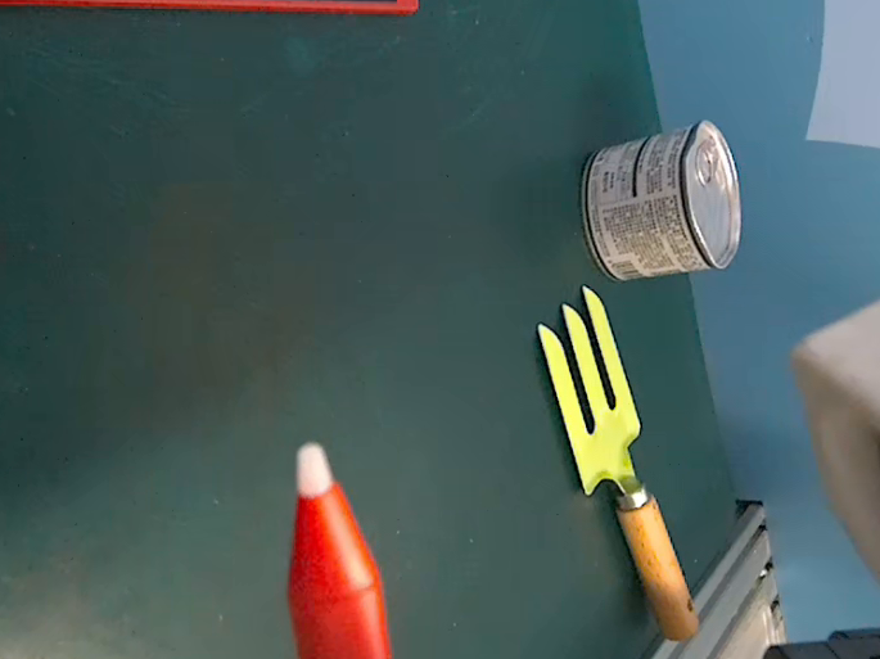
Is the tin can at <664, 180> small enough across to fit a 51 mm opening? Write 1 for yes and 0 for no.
0
